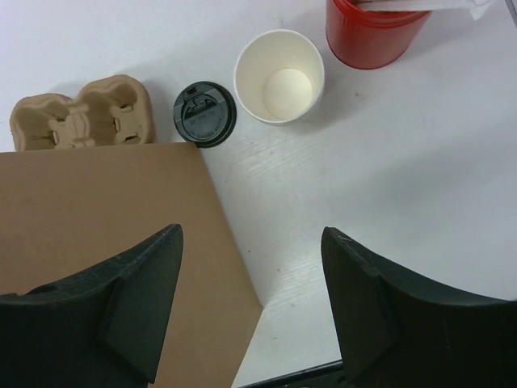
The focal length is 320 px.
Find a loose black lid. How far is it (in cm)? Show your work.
Position in the image: (205, 112)
Edge pixels: (205, 82), (205, 148)
Size in pixels = 148 - 82 = 66 px
Physical size ≈ 8.8 cm
Depth = focal length * physical size / size in pixels = 320 * 8.8 / 66 = 42.7 cm
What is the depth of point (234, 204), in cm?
44.7
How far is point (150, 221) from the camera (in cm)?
29.2
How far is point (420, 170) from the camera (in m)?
0.392
